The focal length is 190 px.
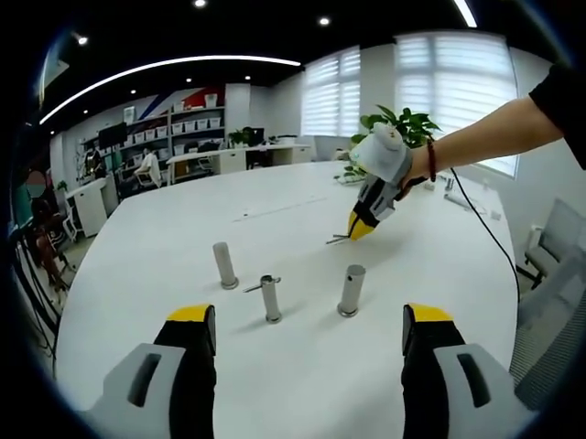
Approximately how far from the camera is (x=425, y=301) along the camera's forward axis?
0.704 ft

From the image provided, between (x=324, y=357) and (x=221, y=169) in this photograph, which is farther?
(x=221, y=169)

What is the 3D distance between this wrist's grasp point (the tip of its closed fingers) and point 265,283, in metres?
0.071

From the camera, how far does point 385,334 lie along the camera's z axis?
0.177 m

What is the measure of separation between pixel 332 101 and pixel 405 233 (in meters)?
3.779

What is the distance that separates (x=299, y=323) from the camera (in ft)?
0.650

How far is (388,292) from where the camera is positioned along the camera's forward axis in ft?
0.781

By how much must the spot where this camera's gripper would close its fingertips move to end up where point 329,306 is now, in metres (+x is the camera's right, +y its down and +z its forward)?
(0.027, 0.046, 0.106)

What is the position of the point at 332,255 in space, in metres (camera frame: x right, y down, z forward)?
(0.048, 0.057, 0.321)

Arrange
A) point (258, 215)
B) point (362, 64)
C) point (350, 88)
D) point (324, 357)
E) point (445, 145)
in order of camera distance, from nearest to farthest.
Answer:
point (324, 357), point (445, 145), point (258, 215), point (362, 64), point (350, 88)

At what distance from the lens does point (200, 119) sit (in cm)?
409.8

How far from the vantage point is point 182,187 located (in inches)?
29.30

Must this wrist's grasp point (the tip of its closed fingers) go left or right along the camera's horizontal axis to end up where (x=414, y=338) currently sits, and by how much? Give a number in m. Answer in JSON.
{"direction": "right", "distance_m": 0.049}

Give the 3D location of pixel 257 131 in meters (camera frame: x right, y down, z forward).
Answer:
(-0.950, -1.841, 3.560)

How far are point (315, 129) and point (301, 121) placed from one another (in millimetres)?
607

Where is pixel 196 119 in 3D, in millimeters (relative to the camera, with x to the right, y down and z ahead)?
(-2875, -2727, 4047)

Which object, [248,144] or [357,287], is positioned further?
[248,144]

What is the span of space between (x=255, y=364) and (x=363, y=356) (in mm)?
108

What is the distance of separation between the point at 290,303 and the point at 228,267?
9.2cm

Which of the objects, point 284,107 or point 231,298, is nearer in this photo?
point 231,298

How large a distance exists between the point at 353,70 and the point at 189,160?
409.7 centimetres

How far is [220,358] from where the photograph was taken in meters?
0.147

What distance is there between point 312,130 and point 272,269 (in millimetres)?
4300

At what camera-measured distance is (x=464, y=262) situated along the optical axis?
28.3 cm

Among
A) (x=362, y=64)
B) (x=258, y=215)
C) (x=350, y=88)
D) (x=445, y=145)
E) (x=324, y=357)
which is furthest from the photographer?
(x=350, y=88)

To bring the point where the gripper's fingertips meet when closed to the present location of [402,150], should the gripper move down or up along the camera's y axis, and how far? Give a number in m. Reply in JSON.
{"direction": "up", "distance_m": 0.155}

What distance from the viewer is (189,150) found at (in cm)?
422.7
